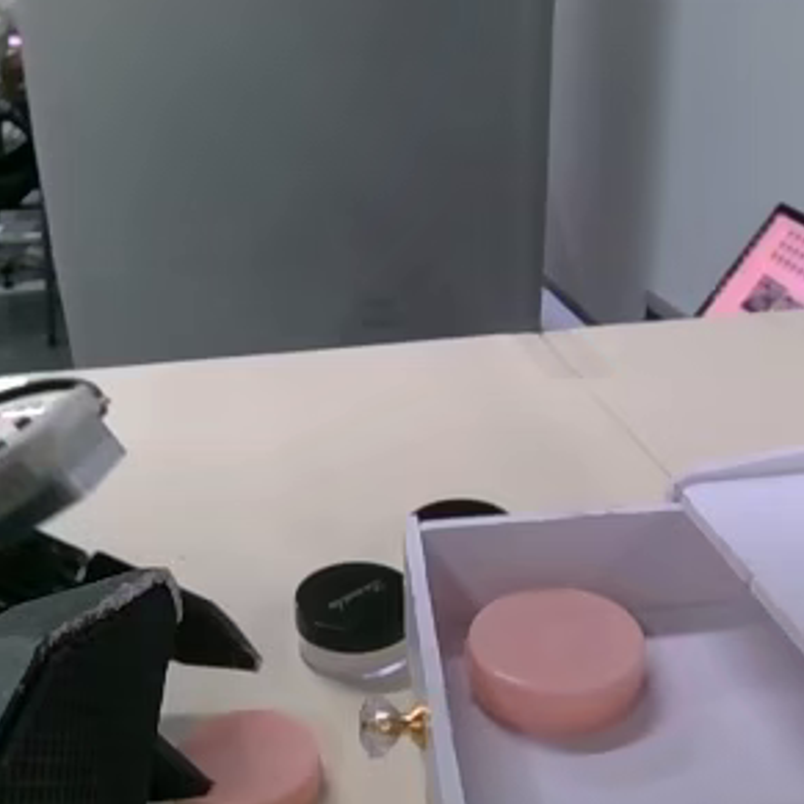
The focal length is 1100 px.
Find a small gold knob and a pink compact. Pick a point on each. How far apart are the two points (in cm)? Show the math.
Small gold knob: at (385, 725), depth ≈ 29.0 cm
Pink compact: at (556, 656), depth ≈ 31.3 cm
Gap in the image plane ≈ 5.0 cm
Depth gap = 31.3 − 29.0 = 2.3 cm
Straight-line distance = √(gap in the image plane² + depth gap²) = √(5.0² + 2.3²) = 5.5 cm
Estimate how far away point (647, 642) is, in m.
0.340
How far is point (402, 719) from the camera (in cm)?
28.4
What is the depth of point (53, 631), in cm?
7.9
